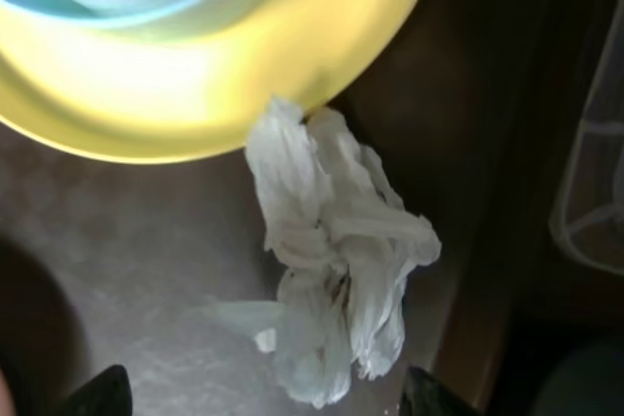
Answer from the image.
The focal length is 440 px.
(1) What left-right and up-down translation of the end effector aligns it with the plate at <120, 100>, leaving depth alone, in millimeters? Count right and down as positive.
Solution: [-49, -53]
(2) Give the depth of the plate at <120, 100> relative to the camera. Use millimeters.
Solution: 154
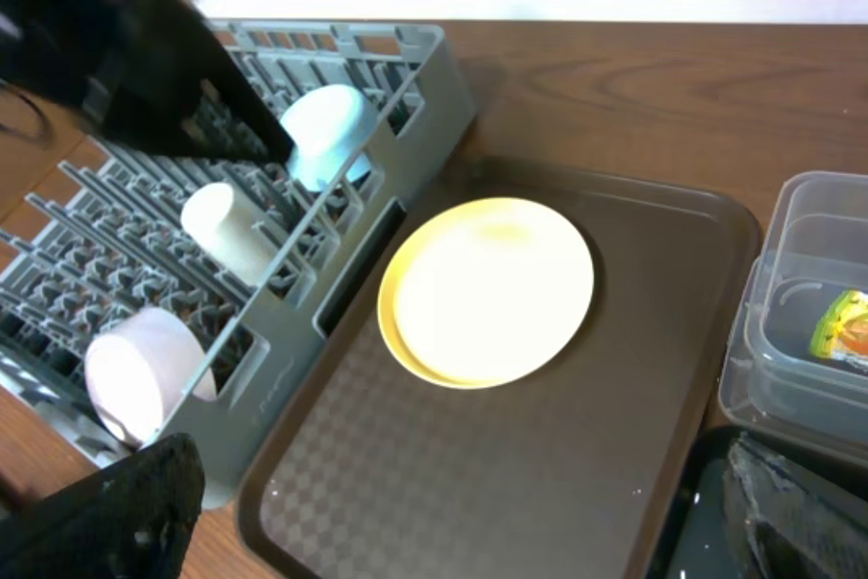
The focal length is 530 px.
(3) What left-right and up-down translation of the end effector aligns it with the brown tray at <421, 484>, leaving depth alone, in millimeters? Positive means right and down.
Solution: [-26, +221]
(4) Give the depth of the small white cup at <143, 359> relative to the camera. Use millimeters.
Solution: 395
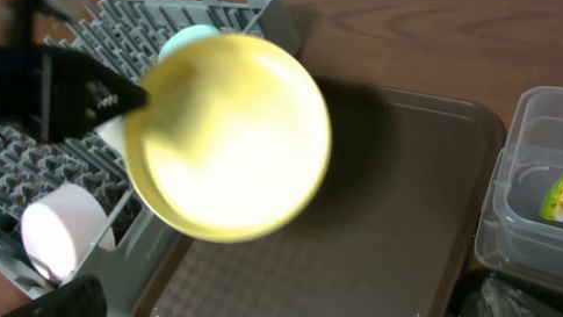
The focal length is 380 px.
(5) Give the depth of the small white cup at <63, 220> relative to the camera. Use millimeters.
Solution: 396
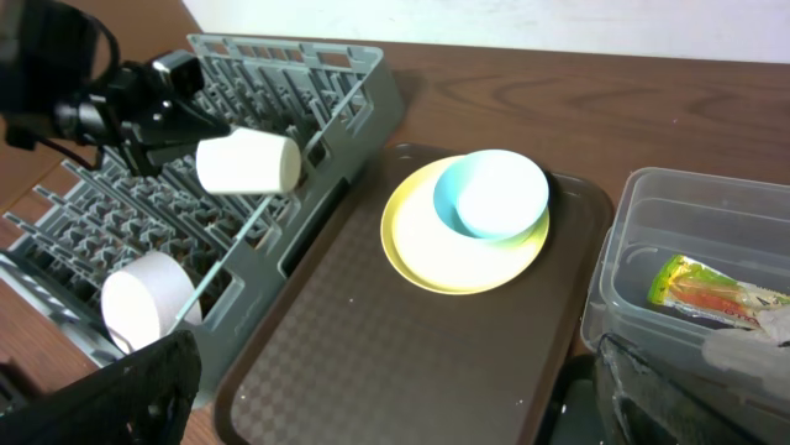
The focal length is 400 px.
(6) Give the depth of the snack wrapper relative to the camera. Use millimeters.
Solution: 335
